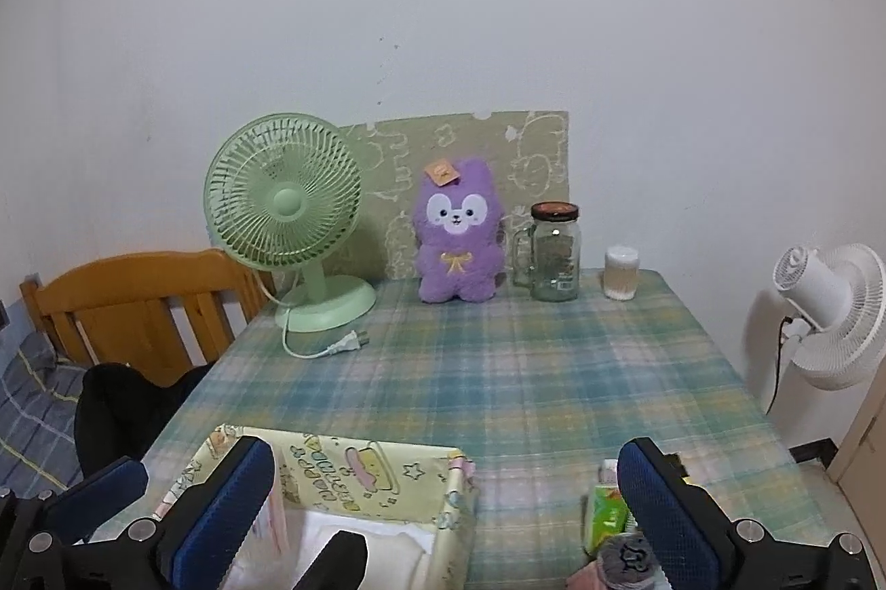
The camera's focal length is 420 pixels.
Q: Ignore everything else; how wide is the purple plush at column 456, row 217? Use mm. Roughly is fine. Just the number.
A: 124
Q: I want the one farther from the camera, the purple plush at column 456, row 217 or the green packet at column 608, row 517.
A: purple plush
